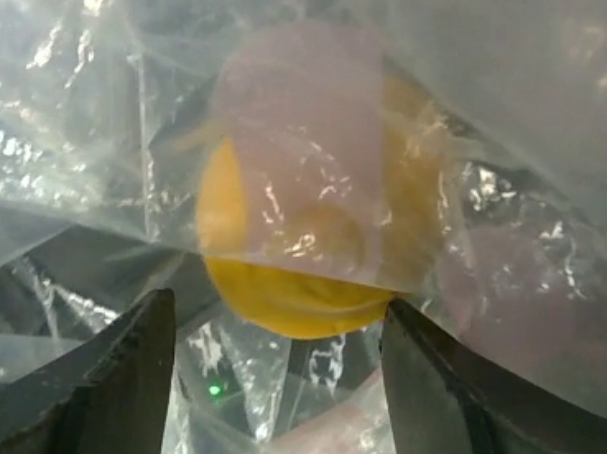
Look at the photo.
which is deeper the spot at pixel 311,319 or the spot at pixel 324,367 the spot at pixel 324,367
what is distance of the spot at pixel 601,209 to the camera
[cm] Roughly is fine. I'd estimate 12 centimetres.
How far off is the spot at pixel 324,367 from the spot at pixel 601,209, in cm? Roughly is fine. Around 14 centimetres, point to point.
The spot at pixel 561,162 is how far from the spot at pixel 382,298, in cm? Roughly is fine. approx 5 centimetres
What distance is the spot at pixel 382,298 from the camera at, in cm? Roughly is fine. It's about 14 centimetres away.
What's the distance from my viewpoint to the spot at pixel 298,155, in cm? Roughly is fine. It's about 14 centimetres away.
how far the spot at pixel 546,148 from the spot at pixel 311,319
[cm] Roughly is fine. approx 6 centimetres
